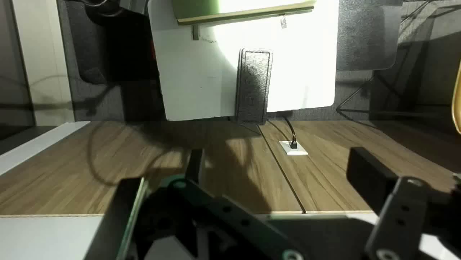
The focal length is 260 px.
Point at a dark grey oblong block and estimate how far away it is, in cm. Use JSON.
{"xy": [254, 87], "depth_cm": 44.9}
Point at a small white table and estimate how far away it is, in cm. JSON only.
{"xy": [198, 87], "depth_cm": 45.5}
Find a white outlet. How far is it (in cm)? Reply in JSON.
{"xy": [296, 152], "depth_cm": 106.5}
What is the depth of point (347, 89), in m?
1.496
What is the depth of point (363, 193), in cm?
14.5
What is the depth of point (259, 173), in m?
0.896
